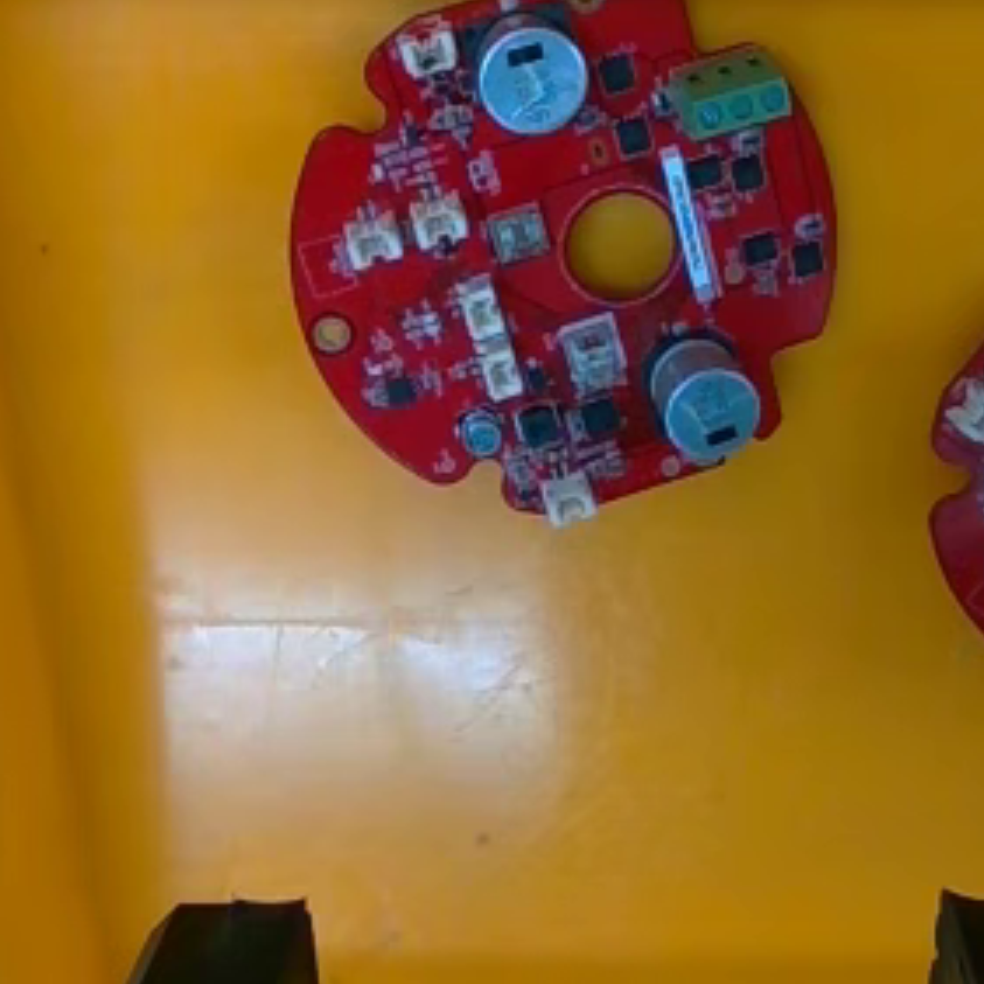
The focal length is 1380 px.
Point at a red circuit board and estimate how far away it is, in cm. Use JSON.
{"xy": [404, 351], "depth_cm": 22.9}
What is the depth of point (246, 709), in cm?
27.5
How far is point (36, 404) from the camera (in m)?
0.247
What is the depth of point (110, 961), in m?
0.298
